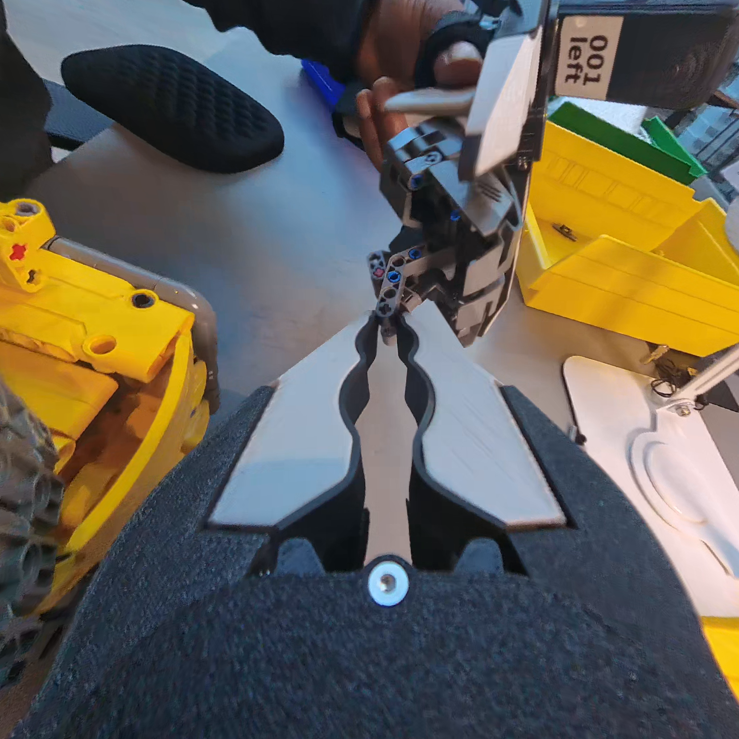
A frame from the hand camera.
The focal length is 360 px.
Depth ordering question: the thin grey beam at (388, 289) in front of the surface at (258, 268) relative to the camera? yes
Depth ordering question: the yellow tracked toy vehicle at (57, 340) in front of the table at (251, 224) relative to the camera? yes
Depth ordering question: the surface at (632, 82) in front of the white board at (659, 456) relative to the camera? yes
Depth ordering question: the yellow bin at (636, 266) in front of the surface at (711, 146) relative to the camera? yes
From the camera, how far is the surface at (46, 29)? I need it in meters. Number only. 1.485
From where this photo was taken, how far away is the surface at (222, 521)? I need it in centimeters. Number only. 6.7
